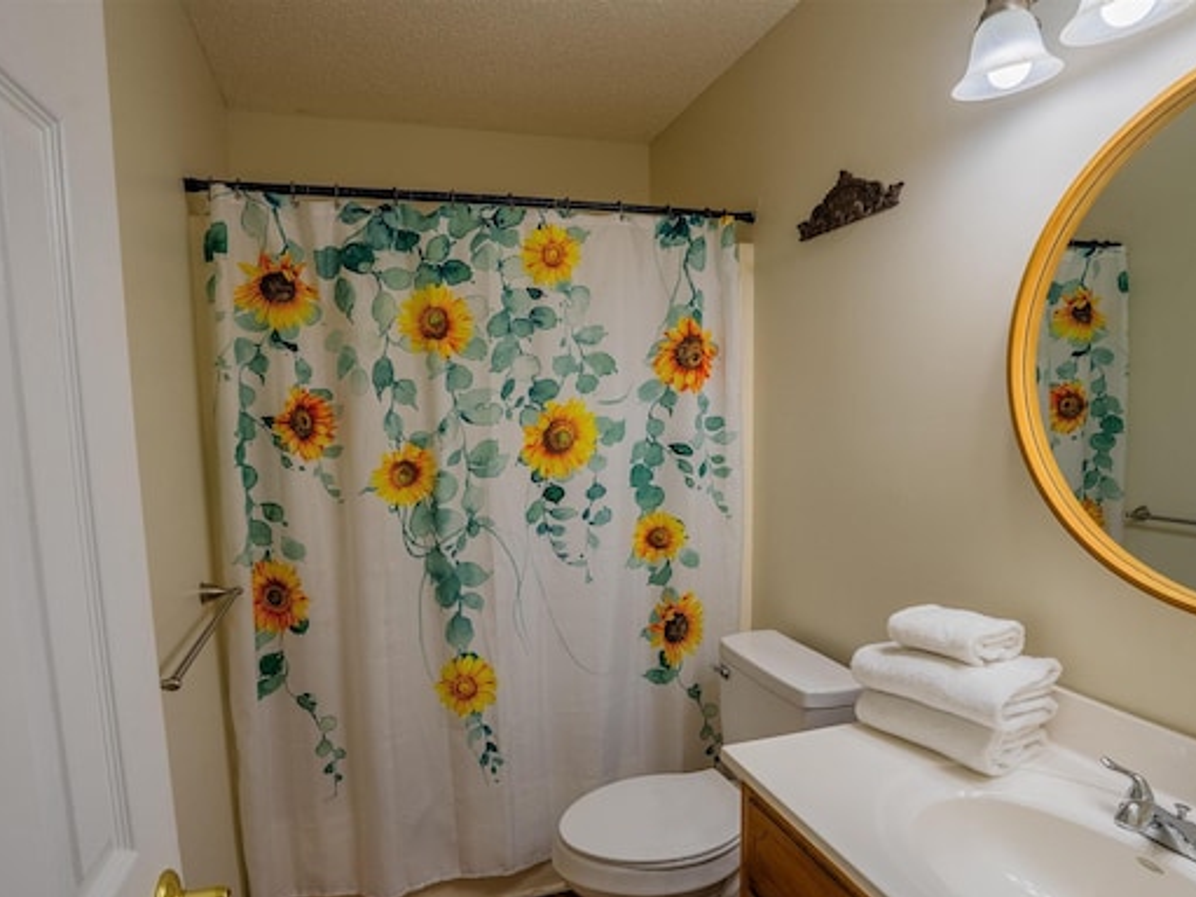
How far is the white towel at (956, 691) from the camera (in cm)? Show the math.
Opposite edges: (850, 669), (1053, 690)
True span ≈ 33.5 cm
Span in the image = √((1053 − 850)² + (690 − 669)²) = 204 px
Focal length ≈ 660 px
Distance from the camera = focal length × true span ÷ span in the image = 660 × 33.5 ÷ 204 = 108.4 cm
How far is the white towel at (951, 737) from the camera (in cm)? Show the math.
Opposite edges: (855, 715), (1043, 746)
True span ≈ 31.4 cm
Span in the image = √((1043 − 855)² + (746 − 715)²) = 191 px
Distance from the camera = focal length × true span ÷ span in the image = 660 × 31.4 ÷ 191 = 108.5 cm
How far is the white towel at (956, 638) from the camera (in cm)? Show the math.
Opposite edges: (887, 620), (1023, 650)
True span ≈ 23.7 cm
Span in the image = √((1023 − 887)² + (650 − 620)²) = 139 px
Distance from the camera = focal length × true span ÷ span in the image = 660 × 23.7 ÷ 139 = 112.5 cm
